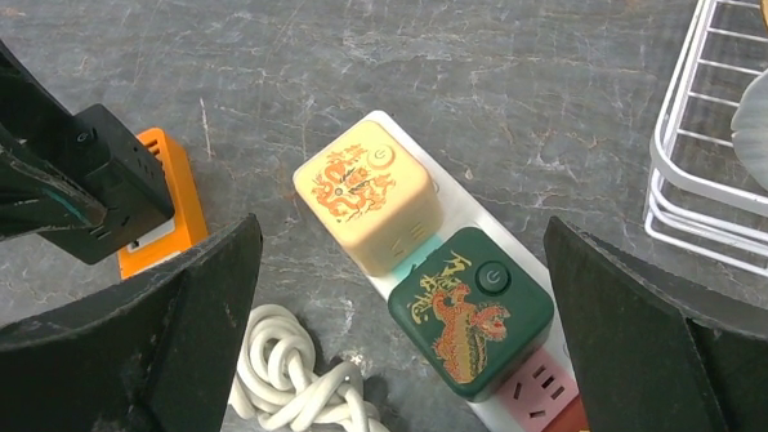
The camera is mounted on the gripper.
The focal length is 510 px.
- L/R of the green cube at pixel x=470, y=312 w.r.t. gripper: right
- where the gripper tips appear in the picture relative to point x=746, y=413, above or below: above
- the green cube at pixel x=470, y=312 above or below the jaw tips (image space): below
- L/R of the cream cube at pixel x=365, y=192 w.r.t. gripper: left
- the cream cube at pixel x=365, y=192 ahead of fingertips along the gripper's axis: 0.07 meters
